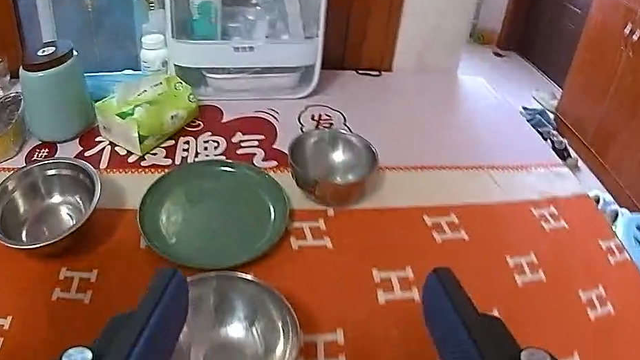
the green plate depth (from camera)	493 millimeters
